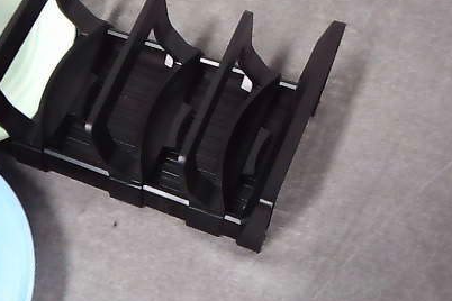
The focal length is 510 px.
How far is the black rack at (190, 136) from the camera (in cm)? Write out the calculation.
True size ~ 18.0 cm
Opposite edges: (6, 26), (301, 138)
Size in the image = sqrt((301 - 6)**2 + (138 - 26)**2) = 316 px
Depth = focal length * true size / size in the image = 510 * 18.0 / 316 = 29.1 cm
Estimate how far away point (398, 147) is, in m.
0.334
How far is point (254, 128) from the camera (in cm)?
32.7
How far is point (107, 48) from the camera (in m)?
0.366
